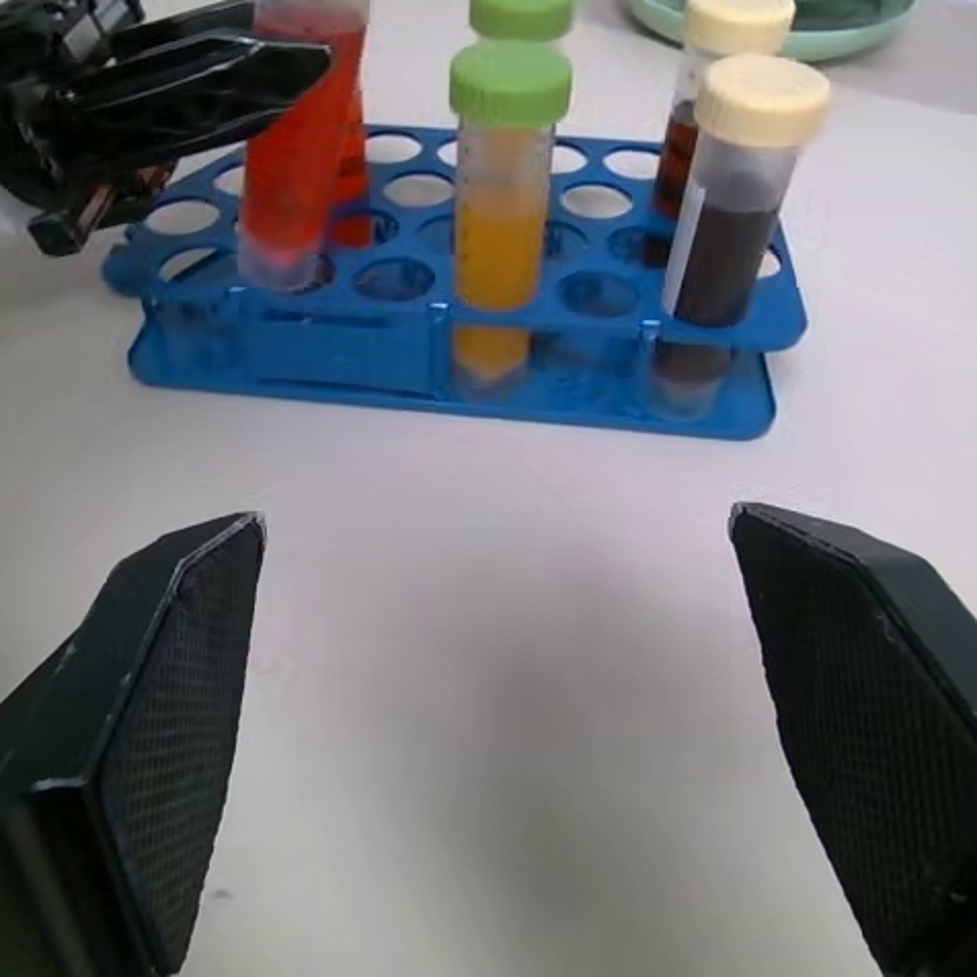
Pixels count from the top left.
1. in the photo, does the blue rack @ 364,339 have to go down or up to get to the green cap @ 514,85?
Up
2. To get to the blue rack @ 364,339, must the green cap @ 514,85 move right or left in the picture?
Left
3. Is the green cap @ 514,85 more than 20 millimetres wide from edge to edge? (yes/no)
Yes
